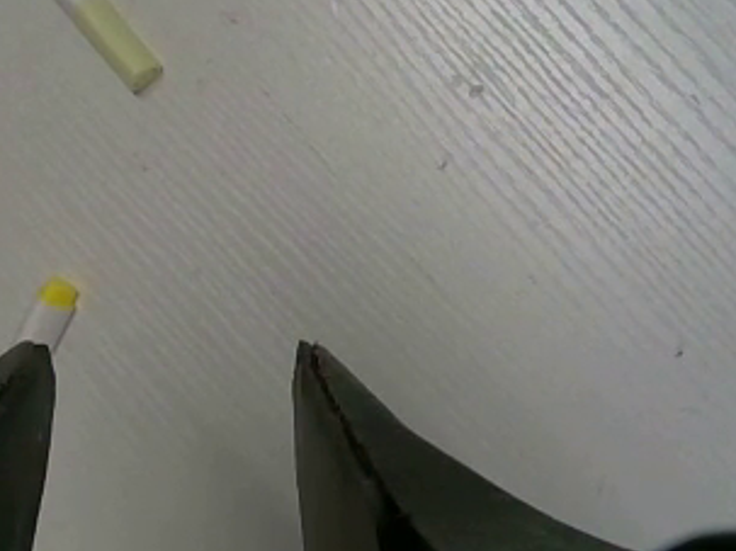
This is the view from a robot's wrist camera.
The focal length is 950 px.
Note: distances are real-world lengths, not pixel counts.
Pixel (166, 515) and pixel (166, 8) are 159 mm apart.
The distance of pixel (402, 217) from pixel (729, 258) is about 88 mm.
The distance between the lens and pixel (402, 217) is 283 mm.
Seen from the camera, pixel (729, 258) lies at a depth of 274 mm.
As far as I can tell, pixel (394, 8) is 280 mm from the camera.
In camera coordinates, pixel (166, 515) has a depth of 295 mm.
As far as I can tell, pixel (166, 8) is 288 mm from the camera.
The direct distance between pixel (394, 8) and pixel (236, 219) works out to 77 mm.
